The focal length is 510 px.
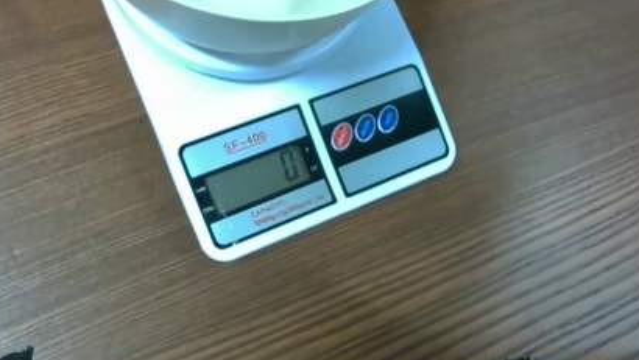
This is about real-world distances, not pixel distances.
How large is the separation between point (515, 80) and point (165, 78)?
21.5 centimetres

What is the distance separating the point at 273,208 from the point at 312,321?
0.065 metres

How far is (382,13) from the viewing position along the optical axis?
29.0cm

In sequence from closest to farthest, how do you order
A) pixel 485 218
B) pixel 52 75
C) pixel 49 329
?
pixel 49 329, pixel 52 75, pixel 485 218

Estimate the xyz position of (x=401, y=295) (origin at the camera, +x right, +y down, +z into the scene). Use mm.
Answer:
(45, 64, 282)

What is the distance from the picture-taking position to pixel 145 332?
0.803 feet

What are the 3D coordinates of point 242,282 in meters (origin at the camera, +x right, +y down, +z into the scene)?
(-0.041, 0.054, 0.262)

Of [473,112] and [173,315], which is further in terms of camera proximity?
[473,112]

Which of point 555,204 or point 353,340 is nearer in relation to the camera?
point 353,340

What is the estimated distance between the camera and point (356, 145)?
27.3 centimetres

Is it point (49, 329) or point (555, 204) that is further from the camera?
point (555, 204)

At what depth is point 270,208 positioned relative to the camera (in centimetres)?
25.6

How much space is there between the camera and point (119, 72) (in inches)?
10.63

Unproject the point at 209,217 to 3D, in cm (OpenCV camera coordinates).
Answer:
(-5.4, 1.9, 24.6)

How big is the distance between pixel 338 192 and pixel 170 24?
118 mm

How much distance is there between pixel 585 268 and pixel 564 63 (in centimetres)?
13.3

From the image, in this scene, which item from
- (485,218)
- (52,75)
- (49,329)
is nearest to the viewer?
(49,329)

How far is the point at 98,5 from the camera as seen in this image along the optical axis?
0.275m

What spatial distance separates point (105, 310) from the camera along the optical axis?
242 mm

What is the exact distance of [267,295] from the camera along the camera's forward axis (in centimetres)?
26.4

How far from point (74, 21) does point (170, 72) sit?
0.227 ft

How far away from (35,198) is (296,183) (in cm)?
13.3

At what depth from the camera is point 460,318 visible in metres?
0.287
